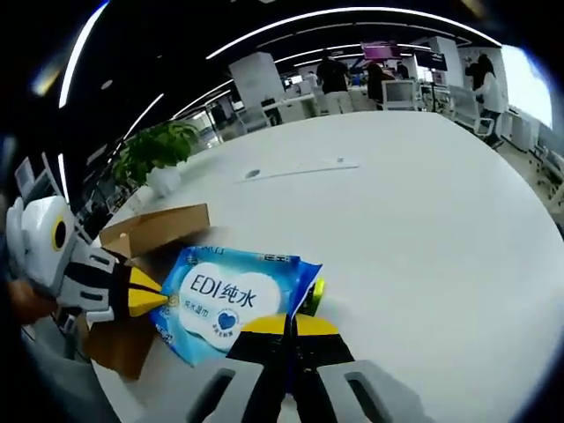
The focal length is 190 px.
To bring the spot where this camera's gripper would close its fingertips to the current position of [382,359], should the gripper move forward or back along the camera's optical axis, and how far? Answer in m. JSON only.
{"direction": "back", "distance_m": 0.022}

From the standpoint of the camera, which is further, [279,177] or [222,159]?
[222,159]

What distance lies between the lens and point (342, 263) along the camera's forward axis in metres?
0.187

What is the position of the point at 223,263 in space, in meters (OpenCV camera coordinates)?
(-0.065, 0.036, 0.172)

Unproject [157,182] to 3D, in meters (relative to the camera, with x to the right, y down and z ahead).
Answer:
(-0.520, -0.173, 0.579)

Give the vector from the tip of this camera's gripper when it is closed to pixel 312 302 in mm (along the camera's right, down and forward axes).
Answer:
(9, 13, 32)

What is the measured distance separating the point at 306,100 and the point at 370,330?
3277 mm

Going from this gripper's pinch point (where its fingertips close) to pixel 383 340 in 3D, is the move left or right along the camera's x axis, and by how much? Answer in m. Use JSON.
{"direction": "right", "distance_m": 0.064}

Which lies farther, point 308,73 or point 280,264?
point 308,73

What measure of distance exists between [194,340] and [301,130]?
2.357 feet

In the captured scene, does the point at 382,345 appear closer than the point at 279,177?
Yes

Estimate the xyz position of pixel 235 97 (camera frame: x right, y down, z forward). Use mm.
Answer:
(-1646, -3905, 4448)

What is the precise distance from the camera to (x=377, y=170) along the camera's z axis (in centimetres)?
29.7

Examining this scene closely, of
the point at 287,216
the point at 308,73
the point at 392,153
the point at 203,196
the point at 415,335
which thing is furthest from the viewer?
the point at 308,73

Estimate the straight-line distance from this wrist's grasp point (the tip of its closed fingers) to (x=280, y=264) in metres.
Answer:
0.039

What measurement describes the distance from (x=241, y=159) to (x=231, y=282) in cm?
52.2

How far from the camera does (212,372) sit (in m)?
0.045

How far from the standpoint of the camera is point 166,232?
0.214 metres

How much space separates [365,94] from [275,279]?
2.928 metres

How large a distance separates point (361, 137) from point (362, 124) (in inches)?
6.14

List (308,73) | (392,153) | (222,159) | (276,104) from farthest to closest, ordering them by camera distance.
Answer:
(308,73) → (276,104) → (222,159) → (392,153)

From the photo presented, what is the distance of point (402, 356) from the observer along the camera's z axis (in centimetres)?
10.0

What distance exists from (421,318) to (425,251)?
2.95 inches

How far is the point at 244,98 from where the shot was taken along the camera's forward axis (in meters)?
4.325

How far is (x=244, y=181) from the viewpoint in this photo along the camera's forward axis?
43.1 cm

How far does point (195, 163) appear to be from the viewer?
34.89 inches

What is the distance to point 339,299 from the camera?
159 mm
